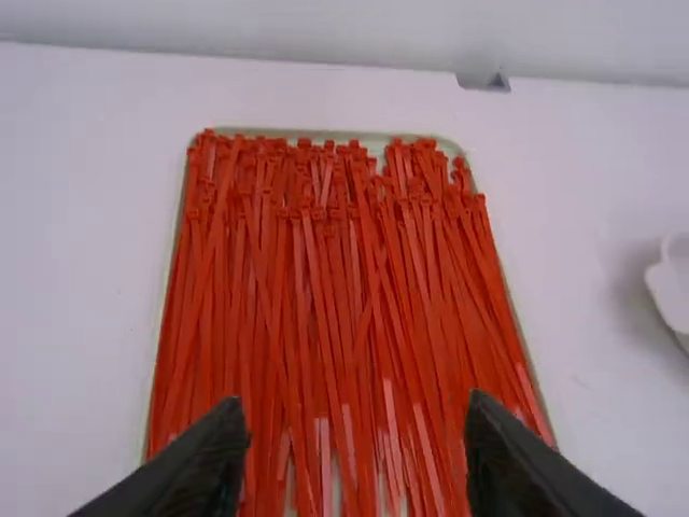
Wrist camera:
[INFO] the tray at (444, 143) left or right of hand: right
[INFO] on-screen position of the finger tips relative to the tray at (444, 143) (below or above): below
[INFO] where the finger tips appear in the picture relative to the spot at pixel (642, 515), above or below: above
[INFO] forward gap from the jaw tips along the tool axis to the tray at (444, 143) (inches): 14.3
